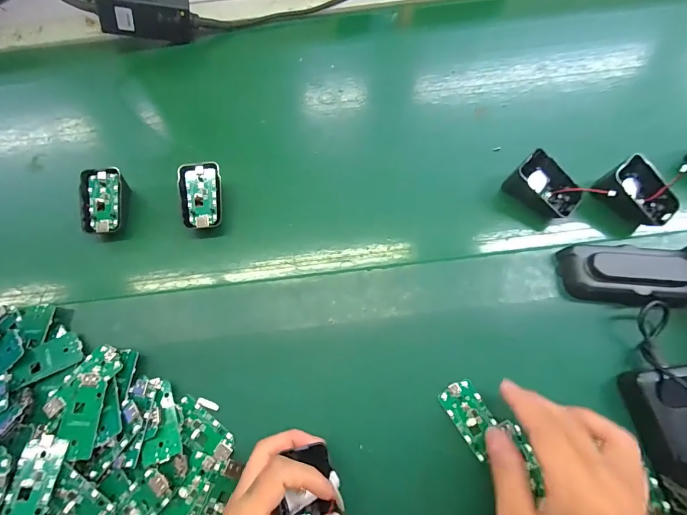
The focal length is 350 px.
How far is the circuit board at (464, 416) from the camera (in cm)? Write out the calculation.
Edges: (442, 391), (486, 459)
Physical size ≈ 6.8 cm
Size in the image = √((486 − 442)² + (459 − 391)²) = 81 px
Distance from the camera = focal length × physical size / size in the image = 350 × 6.8 / 81 = 29.4 cm
